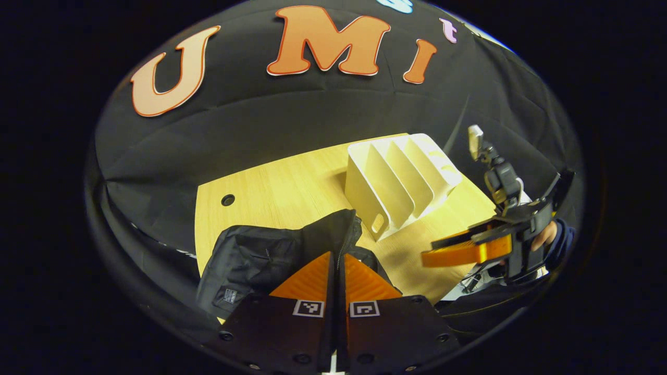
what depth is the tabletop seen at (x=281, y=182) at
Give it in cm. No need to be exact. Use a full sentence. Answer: From where the picture was taken, the tabletop seen at (x=281, y=182) is about 58 cm away.
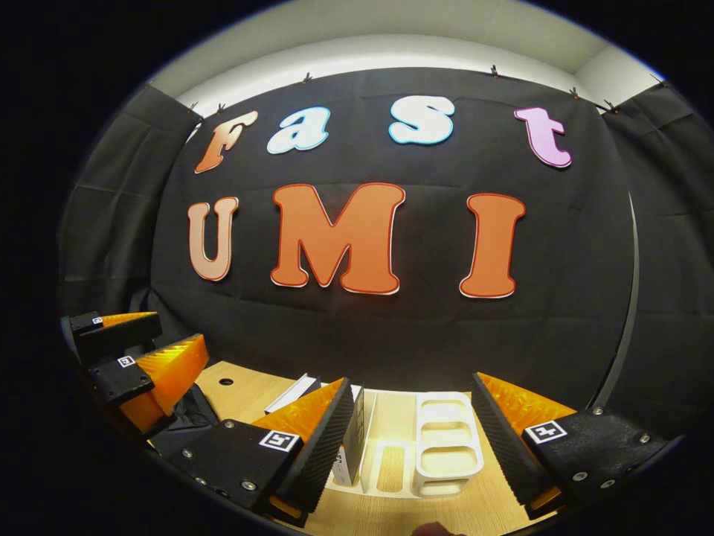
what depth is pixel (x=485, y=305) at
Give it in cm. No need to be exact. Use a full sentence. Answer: From where the picture was taken, pixel (x=485, y=305) is about 53 cm away.
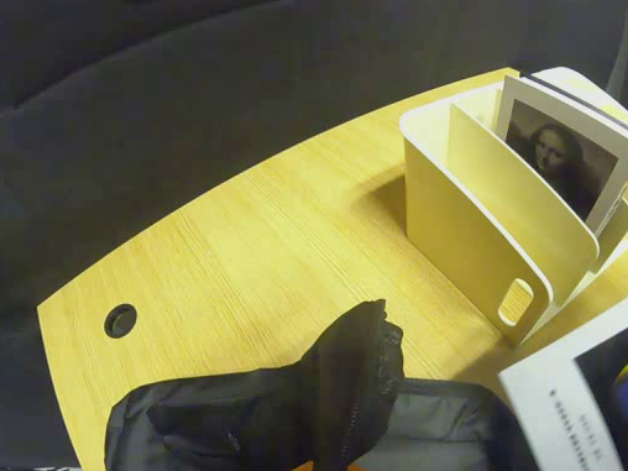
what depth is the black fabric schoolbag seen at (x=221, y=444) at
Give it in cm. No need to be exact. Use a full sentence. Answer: From where the picture was taken, the black fabric schoolbag seen at (x=221, y=444) is about 31 cm away.
